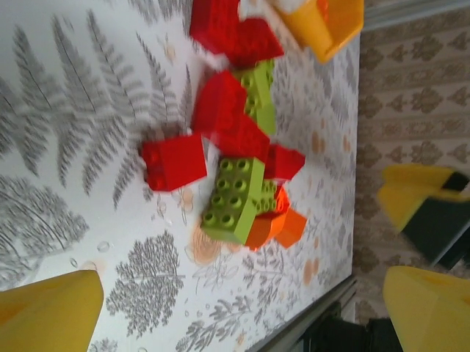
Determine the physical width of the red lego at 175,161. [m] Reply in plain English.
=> To fit around the red lego at 175,161, the fingers should spread 0.039 meters.
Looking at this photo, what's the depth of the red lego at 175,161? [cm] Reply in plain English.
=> The estimated depth of the red lego at 175,161 from the camera is 17.5 centimeters.
